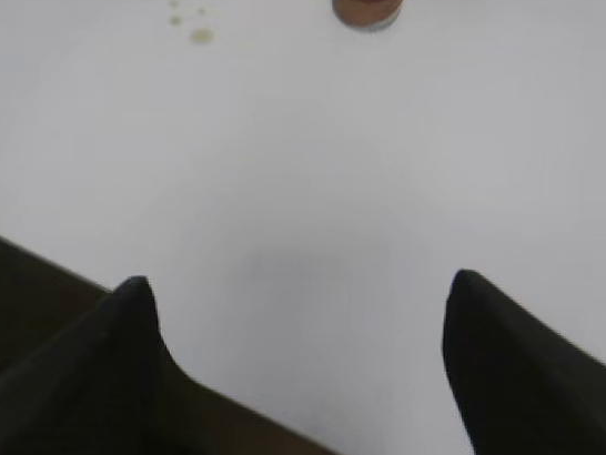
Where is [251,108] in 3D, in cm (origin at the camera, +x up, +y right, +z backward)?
(8.8, -3.8, -39.6)

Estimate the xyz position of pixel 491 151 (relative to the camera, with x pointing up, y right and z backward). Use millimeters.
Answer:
(55, 135, -388)

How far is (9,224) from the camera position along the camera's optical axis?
356 millimetres

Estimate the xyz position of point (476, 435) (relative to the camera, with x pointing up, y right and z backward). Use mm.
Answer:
(-40, 33, -107)

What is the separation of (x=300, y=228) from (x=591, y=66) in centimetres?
26.7

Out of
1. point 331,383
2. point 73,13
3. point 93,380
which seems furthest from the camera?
point 73,13

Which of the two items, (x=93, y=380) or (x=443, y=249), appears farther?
(x=443, y=249)

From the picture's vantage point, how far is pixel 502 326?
9.4 cm

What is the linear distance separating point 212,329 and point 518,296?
0.193 meters

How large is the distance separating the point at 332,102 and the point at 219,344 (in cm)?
19.1

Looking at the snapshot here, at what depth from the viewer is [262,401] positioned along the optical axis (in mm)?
318

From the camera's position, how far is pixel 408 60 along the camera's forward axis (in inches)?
16.47

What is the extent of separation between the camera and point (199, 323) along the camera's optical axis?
0.334 metres

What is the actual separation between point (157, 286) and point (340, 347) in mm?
119

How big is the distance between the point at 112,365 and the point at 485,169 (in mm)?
336

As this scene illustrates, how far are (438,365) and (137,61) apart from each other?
303mm

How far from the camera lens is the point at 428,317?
34.0cm

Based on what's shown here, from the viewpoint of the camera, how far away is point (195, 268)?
348 mm

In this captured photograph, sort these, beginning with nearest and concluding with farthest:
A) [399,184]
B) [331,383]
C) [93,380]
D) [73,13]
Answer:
[93,380] < [331,383] < [399,184] < [73,13]

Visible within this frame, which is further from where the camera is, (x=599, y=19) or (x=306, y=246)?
(x=599, y=19)

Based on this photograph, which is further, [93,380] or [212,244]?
[212,244]

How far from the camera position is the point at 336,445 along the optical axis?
0.310m

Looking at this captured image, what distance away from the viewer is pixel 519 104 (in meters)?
0.405
